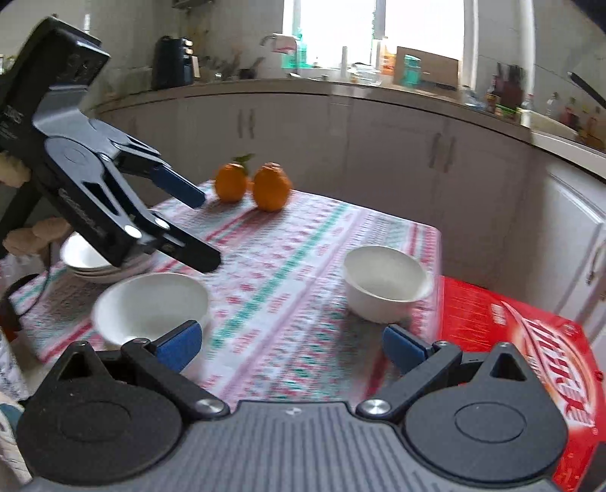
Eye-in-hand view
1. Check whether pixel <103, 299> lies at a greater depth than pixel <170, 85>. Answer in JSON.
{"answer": false}
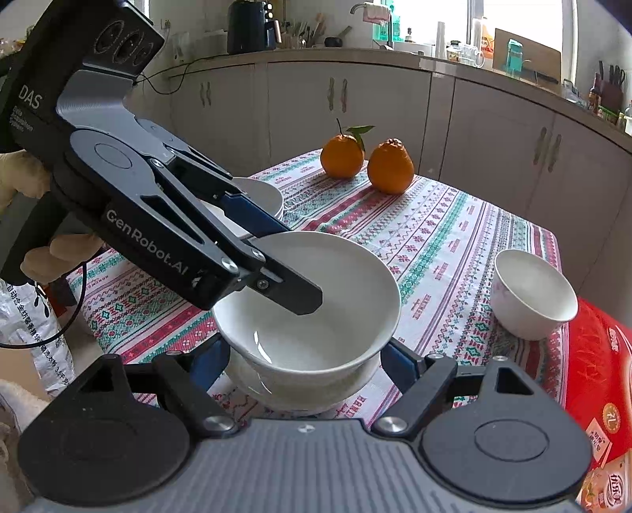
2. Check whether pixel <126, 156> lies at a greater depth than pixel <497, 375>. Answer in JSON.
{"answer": true}
